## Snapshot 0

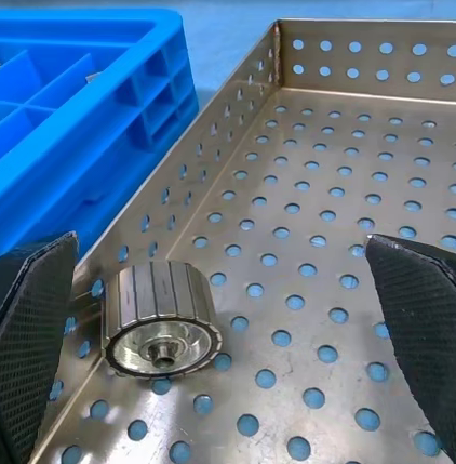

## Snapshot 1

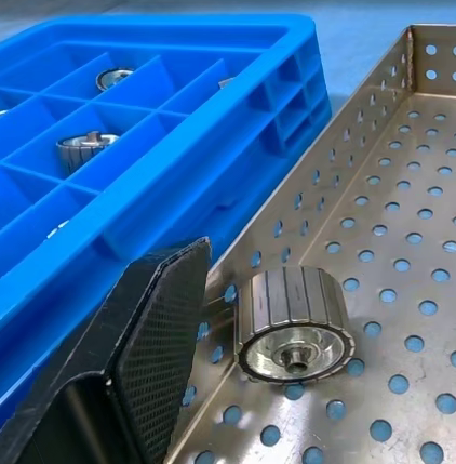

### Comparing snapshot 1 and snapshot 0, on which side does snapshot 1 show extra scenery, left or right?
Left.

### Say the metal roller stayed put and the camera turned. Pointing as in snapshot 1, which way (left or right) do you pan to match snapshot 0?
Right.

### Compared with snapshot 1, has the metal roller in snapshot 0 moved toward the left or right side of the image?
Left.

